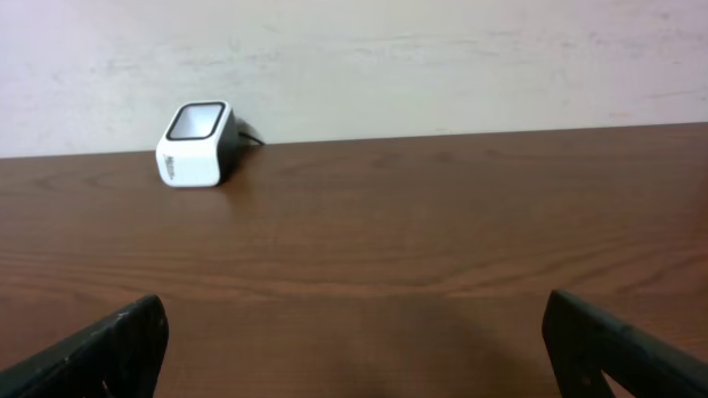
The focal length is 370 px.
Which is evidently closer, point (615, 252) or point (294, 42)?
point (615, 252)

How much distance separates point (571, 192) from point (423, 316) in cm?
25.3

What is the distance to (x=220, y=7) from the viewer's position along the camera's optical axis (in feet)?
1.673

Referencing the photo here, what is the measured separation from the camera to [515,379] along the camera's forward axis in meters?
0.243

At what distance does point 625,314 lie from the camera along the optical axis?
27.8cm

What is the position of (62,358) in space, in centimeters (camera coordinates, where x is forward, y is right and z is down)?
(6.2, -5.0, 2.7)

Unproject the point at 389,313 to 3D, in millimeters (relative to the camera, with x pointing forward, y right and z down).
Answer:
(298, 28, 91)

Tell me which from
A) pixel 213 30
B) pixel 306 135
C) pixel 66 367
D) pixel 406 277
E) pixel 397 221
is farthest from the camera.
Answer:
pixel 306 135

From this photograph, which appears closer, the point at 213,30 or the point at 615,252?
the point at 615,252

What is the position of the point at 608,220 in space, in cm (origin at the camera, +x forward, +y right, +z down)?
(37.4, 25.7, 2.2)

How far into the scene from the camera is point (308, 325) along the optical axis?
0.294 m

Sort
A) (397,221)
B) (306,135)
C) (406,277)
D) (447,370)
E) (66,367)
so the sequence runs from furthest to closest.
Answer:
(306,135), (397,221), (406,277), (447,370), (66,367)

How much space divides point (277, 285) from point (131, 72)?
452mm

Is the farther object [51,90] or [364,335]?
[51,90]

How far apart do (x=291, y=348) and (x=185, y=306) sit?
0.111m

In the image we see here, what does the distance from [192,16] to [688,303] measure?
2.088 ft

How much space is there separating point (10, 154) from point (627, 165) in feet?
3.216

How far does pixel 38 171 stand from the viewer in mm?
592

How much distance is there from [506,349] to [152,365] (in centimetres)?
24.3

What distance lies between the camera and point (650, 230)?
1.167 feet

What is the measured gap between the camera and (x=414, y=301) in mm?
306

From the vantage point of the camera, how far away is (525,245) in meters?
0.352

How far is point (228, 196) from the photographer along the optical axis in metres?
0.475
